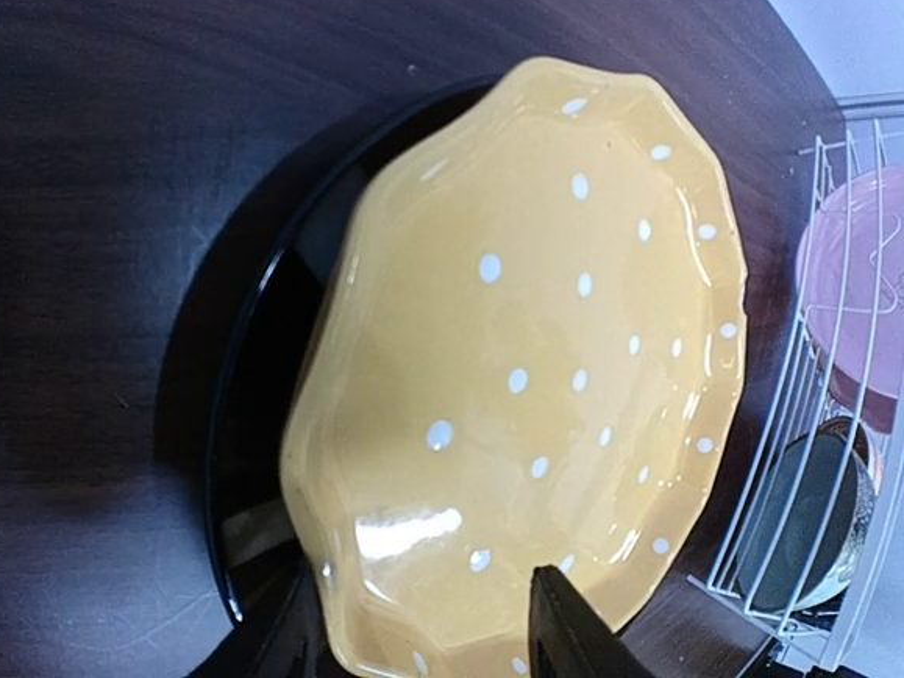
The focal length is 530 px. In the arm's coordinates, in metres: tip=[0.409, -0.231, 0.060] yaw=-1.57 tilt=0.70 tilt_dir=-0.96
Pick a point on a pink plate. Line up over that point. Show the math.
Pink plate: pixel (836, 225)
Spot straight below the gripper: (360, 543)
Error right in the image ≈ 0.369 m
Error up in the image ≈ 0.113 m
Image right, in the arm's axes = (cos(yaw), sin(yaw)) = (cos(-1.57), sin(-1.57)) = (0.001, -1.000)
Image up, in the arm's axes = (-sin(yaw), cos(yaw)) = (1.000, 0.001)
Move = error right × image right + error up × image up = 0.369 × (0.001, -1.000) + 0.113 × (1.000, 0.001) = (0.113, -0.369) m
Target = tip + move = (0.409, -0.231) + (0.113, -0.369) = (0.522, -0.600) m
Distance to move = √(0.113² + (-0.369)²) = 0.386 m
Lined up to begin with (within 0.02 m)? 0.386 ≥ 0.02, so no
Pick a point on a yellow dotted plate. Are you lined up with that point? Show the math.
Yellow dotted plate: pixel (523, 372)
Spot straight below the gripper: (360, 543)
Error right in the image ≈ 0.049 m
Error up in the image ≈ 0.037 m
Image right, in the arm's axes = (cos(yaw), sin(yaw)) = (cos(-1.57), sin(-1.57)) = (0.001, -1.000)
Image up, in the arm's axes = (-sin(yaw), cos(yaw)) = (1.000, 0.001)
Move = error right × image right + error up × image up = 0.049 × (0.001, -1.000) + 0.037 × (1.000, 0.001) = (0.037, -0.049) m
Target = tip + move = (0.409, -0.231) + (0.037, -0.049) = (0.446, -0.280) m
Distance to move = √(0.037² + (-0.049)²) = 0.061 m
Lined up (within 0.02 m)? 0.061 ≥ 0.02, so no
